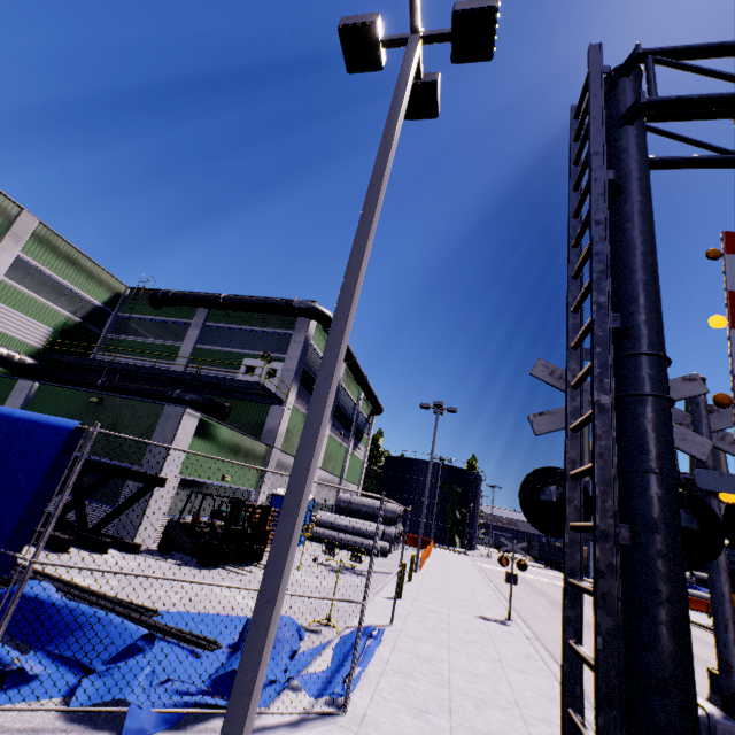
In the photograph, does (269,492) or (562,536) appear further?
(269,492)

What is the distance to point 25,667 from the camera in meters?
4.56

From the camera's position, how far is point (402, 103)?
5.17m

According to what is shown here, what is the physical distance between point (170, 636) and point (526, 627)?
40.3 ft

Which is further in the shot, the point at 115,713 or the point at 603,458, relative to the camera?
the point at 115,713

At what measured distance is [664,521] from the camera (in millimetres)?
2883

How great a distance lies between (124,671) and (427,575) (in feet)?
60.7

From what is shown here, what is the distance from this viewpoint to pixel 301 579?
13742mm

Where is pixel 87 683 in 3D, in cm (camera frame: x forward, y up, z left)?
(473, -407, 360)

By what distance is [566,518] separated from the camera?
3504 mm

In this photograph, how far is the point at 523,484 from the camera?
13.0 ft

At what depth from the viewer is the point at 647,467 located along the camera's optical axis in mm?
3037

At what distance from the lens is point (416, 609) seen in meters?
12.4

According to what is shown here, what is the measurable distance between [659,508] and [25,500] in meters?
6.69

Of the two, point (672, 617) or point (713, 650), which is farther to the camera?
point (713, 650)

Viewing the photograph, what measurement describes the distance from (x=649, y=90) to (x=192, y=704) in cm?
937

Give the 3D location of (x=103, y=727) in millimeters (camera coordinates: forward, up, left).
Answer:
(4242, -4156, 3042)

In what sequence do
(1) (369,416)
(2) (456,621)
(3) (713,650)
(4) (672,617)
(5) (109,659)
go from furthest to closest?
(1) (369,416), (3) (713,650), (2) (456,621), (5) (109,659), (4) (672,617)

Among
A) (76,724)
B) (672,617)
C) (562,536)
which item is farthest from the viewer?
(76,724)

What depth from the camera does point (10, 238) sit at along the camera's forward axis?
2138 cm

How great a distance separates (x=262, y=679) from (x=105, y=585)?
27.4ft

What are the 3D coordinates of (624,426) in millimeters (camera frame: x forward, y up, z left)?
(3299, -531, -2304)

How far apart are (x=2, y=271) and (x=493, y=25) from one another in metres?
27.8
